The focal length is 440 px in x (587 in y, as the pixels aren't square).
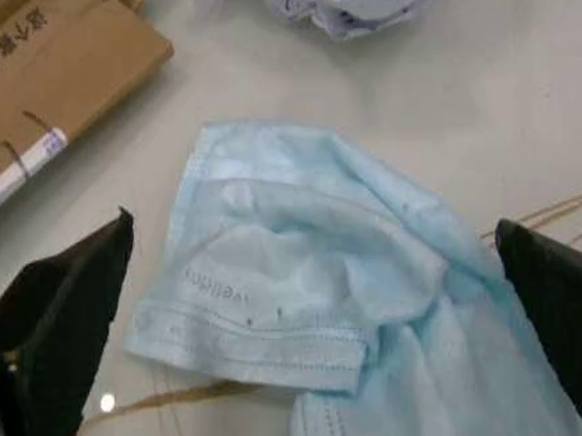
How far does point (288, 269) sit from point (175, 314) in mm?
41

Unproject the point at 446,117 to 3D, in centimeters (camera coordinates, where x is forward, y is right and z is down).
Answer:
(18.4, 6.5, -3.2)

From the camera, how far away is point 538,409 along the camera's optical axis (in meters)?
0.119

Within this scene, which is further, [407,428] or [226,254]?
[226,254]

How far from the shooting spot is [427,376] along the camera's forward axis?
12.6cm

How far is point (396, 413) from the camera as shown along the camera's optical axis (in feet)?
0.409

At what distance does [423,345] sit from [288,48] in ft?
0.452

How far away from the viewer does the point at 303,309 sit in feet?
0.474

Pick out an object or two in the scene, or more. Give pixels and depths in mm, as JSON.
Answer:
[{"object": "crumpled pale-blue mask", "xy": [359, 316], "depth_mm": 136}]

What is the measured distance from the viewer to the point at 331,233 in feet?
0.494

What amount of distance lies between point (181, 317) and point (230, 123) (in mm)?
69

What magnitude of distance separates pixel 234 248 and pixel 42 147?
0.333ft

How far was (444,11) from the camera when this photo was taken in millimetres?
217

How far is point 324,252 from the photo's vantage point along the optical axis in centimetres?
15.0

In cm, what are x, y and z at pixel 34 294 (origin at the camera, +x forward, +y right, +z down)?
(8.2, -5.1, 1.1)

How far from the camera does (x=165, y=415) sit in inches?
5.58

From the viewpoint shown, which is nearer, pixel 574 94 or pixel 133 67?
pixel 574 94

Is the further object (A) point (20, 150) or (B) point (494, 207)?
(A) point (20, 150)
